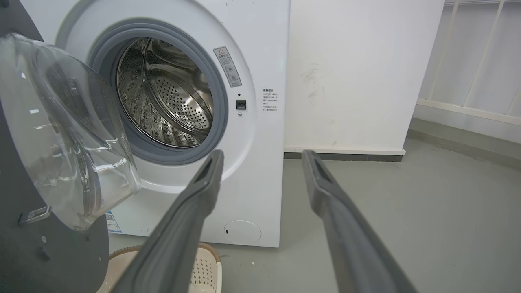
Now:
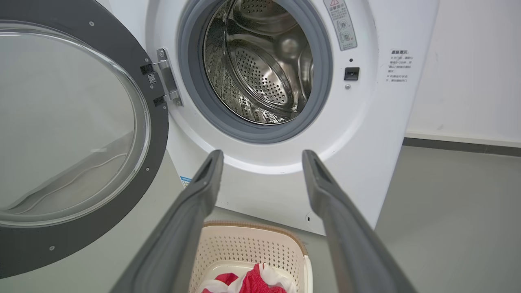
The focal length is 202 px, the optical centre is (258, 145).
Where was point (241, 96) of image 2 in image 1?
[164, 121]
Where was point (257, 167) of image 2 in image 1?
[175, 188]
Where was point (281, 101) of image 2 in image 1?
[203, 126]
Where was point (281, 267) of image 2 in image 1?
[202, 282]
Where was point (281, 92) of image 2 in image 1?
[203, 117]
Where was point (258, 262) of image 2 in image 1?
hidden
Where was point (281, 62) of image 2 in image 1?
[199, 92]
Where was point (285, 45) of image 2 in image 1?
[203, 77]
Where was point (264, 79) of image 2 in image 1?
[186, 105]
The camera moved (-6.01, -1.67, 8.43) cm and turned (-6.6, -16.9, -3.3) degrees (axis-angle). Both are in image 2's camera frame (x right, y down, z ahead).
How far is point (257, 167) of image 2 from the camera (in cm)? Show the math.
Match in image 1: (175, 188)
Lens distortion: small
With the camera's turn undone = (175, 188) rotated by (6.6, 16.9, 3.3) degrees = (238, 159)
Disparity in x = 238 - 257 = -19 px
Pixels from centre = 238 - 258 = -20 px
Depth = (focal length * move right - pixels from centre * move ahead) / disparity = (202 * (-6.01) - (-20) * 8.43) / (-19) = (-1214.02 - (-168.6)) / (-19) = -1045.42 / (-19) = 55.0 cm
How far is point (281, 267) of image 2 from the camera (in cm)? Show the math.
Match in image 1: (202, 282)
Lens distortion: small
With the camera's turn undone = (202, 282) rotated by (6.6, 16.9, 3.3) degrees = (258, 244)
Disparity in x = 258 - 281 = -23 px
Pixels from centre = 258 - 258 = 0 px
Depth = (focal length * move right - pixels from centre * move ahead) / disparity = (202 * (-6.01) - 0 * 8.43) / (-23) = (-1214.02 - 0) / (-23) = -1214.02 / (-23) = 52.8 cm
